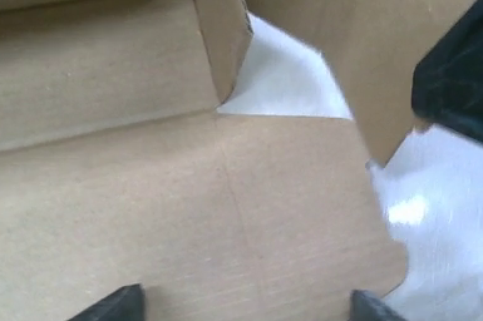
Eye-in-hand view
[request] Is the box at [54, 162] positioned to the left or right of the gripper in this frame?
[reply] I'd say left.
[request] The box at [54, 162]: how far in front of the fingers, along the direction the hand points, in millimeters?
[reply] Around 42 mm to go.
